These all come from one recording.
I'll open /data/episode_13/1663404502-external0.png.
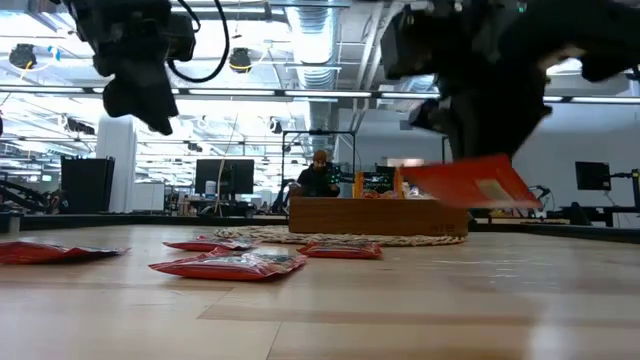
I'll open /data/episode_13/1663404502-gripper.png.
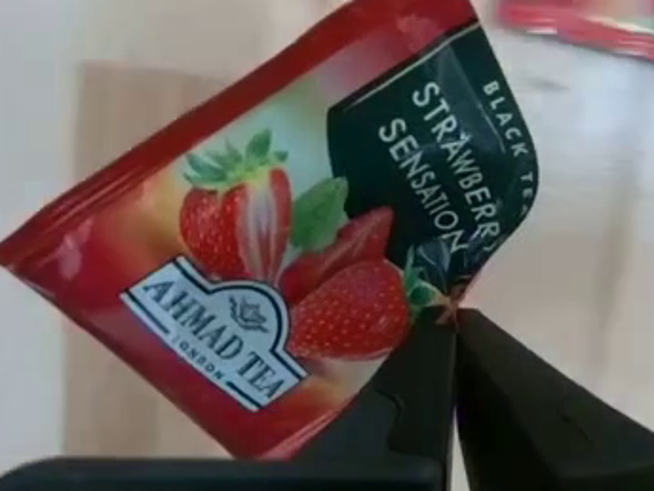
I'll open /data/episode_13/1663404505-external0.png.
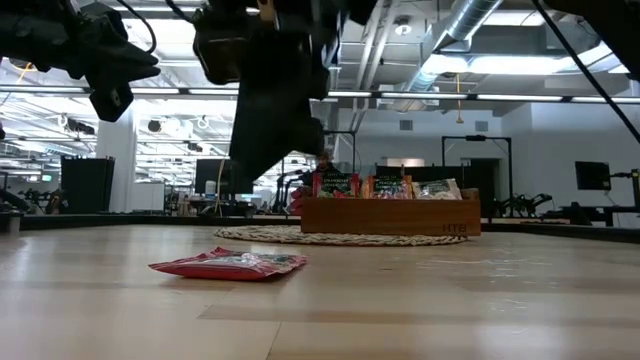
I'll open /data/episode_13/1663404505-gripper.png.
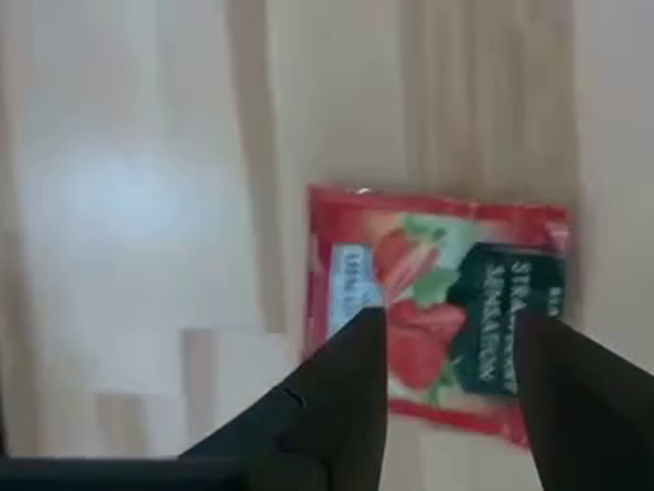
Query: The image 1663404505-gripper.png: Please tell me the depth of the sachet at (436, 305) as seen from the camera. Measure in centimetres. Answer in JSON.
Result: {"estimate_cm": 16.3}
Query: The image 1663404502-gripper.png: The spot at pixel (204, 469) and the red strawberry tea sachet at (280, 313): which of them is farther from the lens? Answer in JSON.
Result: {"estimate": "red strawberry tea sachet at (280, 313)"}
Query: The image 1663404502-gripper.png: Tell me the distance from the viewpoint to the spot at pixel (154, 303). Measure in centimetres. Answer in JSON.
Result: {"estimate_cm": 9.6}
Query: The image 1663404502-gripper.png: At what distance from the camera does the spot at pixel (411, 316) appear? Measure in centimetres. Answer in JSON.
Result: {"estimate_cm": 10.2}
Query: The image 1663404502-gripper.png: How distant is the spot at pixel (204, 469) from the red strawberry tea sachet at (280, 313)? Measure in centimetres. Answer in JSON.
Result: {"estimate_cm": 6.3}
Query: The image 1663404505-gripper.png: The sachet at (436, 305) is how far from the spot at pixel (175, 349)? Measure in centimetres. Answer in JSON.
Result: {"estimate_cm": 9.6}
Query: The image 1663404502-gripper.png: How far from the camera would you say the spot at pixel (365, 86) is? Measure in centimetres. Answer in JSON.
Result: {"estimate_cm": 9.1}
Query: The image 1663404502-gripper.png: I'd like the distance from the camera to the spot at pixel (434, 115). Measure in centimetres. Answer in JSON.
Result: {"estimate_cm": 9.3}
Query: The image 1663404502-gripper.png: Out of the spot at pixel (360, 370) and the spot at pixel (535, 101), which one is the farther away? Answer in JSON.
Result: {"estimate": "spot at pixel (535, 101)"}
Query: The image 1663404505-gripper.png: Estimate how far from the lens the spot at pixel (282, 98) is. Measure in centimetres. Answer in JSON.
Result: {"estimate_cm": 18.3}
